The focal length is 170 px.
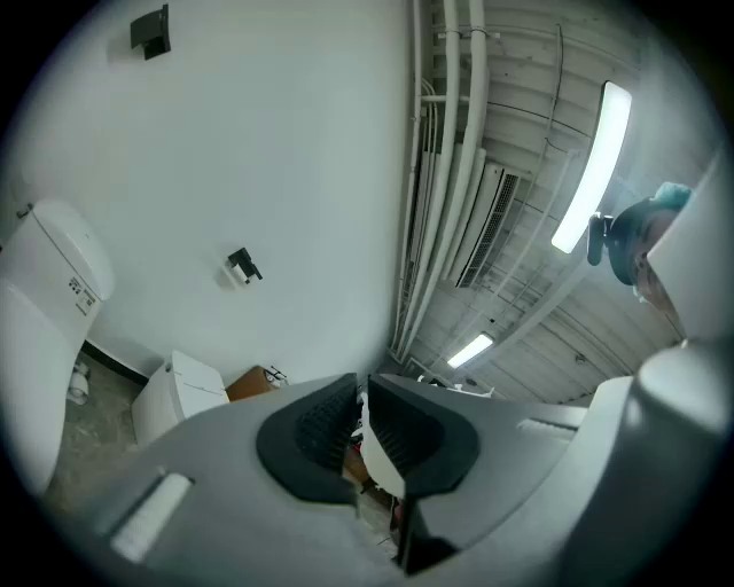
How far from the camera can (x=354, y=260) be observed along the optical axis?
166.3 cm

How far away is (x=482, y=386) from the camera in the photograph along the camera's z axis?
2894mm

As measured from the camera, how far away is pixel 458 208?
4.482ft

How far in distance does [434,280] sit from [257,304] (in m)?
1.90

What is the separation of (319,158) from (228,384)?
75.02 inches

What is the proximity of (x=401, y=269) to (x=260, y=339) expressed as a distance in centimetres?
184.8

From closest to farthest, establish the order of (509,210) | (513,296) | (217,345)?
(217,345)
(509,210)
(513,296)

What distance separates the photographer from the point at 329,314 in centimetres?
182.1

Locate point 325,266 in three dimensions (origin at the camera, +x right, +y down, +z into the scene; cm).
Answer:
(-35.3, -21.6, 142.1)

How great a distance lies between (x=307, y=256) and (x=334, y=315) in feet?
2.77

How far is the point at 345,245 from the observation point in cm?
146.8

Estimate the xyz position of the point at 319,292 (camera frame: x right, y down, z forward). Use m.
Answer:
(-0.431, 0.006, 1.528)

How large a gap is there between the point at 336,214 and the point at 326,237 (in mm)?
190

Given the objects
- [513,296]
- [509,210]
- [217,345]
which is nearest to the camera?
[217,345]

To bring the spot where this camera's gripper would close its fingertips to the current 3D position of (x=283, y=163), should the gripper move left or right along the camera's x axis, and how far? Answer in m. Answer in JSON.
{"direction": "left", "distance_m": 0.456}

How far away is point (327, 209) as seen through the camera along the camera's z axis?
3.717ft

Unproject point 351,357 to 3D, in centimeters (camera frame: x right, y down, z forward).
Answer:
(-27.7, 114.6, 293.3)

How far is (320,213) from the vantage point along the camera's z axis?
111.8 cm

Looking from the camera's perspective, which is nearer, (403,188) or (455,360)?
(403,188)

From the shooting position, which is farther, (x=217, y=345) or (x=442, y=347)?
(x=442, y=347)

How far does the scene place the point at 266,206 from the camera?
828 mm

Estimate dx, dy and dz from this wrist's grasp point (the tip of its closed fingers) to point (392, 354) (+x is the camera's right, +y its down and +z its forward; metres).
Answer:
(0.692, 1.668, 4.452)

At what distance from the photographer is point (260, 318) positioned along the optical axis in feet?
3.87

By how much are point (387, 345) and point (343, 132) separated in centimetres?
419.0

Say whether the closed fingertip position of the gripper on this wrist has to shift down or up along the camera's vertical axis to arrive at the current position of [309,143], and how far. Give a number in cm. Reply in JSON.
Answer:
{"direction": "up", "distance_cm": 89.5}

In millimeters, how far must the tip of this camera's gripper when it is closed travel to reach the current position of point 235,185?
1024
